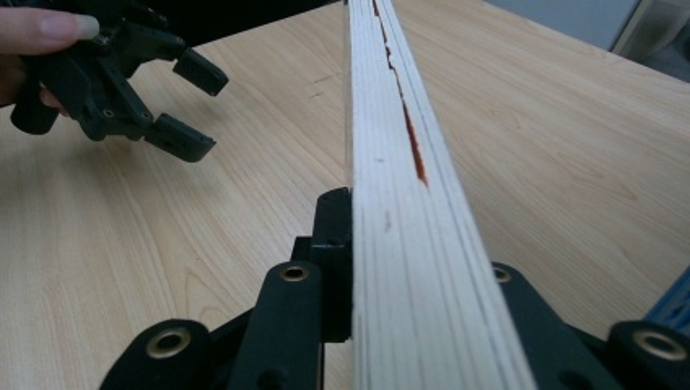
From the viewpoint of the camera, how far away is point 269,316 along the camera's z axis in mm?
64

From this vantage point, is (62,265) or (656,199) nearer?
(62,265)

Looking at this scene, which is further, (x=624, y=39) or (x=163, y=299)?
(x=624, y=39)

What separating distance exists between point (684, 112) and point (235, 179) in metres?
0.394

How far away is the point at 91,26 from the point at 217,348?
22.3 centimetres

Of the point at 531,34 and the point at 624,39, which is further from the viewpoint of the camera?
the point at 624,39

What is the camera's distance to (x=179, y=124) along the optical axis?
0.228 m

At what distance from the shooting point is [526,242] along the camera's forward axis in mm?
230

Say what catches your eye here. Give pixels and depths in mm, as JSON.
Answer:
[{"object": "rack", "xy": [676, 314], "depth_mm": 171}]

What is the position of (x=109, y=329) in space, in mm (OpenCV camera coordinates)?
(-133, 76, 199)

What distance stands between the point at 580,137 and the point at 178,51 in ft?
1.109

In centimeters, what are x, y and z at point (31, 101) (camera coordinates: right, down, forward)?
(-21.6, -6.5, 24.2)

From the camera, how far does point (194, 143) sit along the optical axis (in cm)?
23.3

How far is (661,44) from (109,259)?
2.086m

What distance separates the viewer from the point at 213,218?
0.247 meters

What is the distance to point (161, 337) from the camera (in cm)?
6.3

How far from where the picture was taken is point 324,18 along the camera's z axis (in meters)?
0.449

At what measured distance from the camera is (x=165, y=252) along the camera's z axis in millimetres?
230
